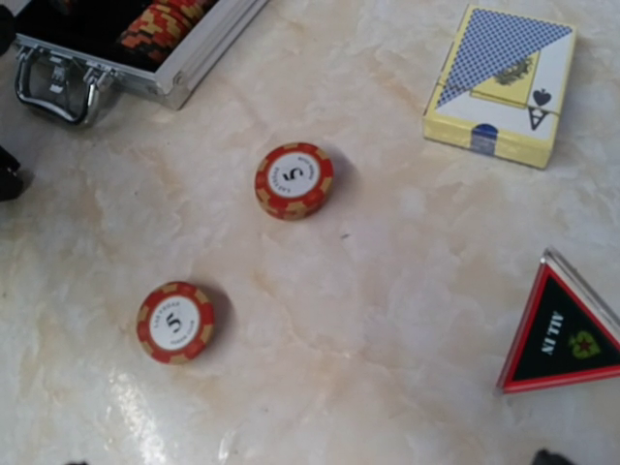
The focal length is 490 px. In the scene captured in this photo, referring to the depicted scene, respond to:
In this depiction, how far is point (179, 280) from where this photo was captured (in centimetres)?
25.5

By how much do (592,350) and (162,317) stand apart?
0.644ft

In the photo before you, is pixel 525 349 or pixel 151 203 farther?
pixel 151 203

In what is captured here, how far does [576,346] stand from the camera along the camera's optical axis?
0.19m

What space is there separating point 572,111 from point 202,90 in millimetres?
223

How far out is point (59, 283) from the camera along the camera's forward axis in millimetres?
273

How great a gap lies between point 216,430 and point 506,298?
14.5cm

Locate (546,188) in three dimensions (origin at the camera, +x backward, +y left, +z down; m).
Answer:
(-0.230, -0.120, -0.022)

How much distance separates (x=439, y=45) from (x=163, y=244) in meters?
0.20

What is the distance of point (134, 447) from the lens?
0.726 feet

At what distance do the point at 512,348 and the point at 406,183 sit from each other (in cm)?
9.7

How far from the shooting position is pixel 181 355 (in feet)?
0.73

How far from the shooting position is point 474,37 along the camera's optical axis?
0.837 ft

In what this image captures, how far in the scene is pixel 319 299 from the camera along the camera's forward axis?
0.23 metres

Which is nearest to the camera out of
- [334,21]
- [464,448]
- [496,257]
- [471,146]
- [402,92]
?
[464,448]

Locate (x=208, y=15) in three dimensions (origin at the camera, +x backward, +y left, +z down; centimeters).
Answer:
(-29.7, 6.2, -13.9)

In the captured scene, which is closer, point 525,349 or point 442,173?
point 525,349

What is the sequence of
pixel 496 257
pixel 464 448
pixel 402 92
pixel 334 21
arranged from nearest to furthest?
pixel 464 448 < pixel 496 257 < pixel 402 92 < pixel 334 21

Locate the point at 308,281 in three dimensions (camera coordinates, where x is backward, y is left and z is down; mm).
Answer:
(-238, -2, 24)

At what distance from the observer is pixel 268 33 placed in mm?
322

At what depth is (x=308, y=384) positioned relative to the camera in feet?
0.71

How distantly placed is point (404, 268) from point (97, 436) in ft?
0.57

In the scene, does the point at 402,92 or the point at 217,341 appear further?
the point at 402,92
